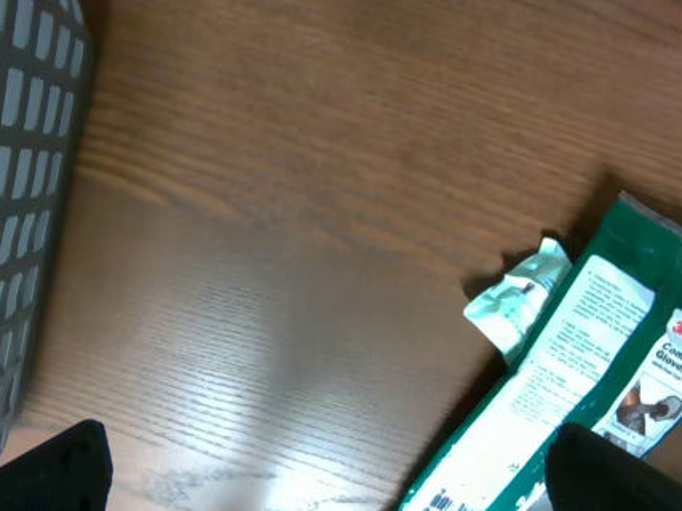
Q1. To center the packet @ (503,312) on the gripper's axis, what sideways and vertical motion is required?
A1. Move the gripper 12.5 centimetres right and 11.4 centimetres down.

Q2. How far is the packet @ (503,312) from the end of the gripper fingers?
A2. Estimated at 29.3 centimetres.

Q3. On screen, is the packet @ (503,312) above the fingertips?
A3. Yes.

